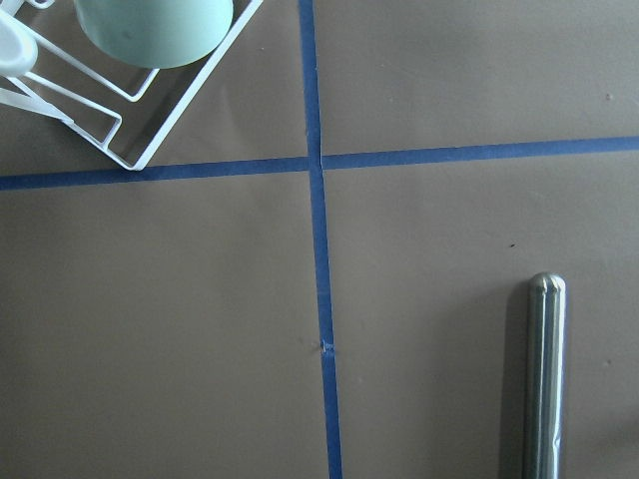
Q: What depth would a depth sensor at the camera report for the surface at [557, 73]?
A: 31.8 cm
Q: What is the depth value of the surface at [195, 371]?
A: 33.8 cm
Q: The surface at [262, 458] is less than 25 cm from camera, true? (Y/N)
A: N
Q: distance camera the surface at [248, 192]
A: 32.5 cm
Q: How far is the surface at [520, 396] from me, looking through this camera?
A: 34.3 cm
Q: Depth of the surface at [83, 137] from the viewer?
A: 31.9 cm
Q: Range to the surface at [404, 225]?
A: 32.8 cm
